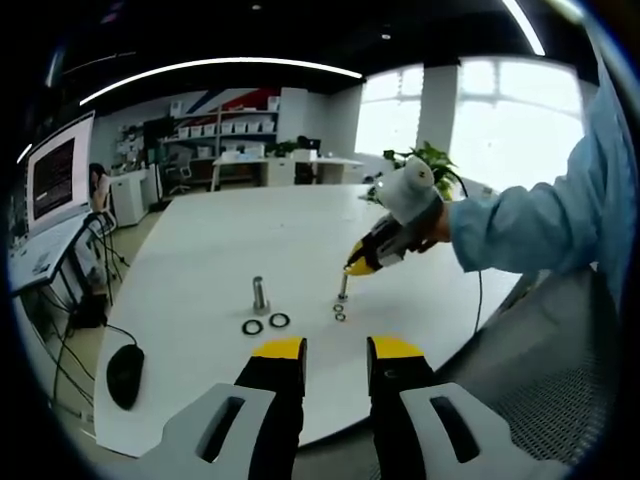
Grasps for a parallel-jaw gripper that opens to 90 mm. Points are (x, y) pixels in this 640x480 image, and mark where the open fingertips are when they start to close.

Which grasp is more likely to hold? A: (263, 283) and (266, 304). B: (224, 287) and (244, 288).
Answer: A

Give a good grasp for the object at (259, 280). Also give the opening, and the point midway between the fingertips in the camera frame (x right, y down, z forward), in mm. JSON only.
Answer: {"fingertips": [[249, 293], [271, 293]], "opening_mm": 37, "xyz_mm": [-122, 85, 333]}

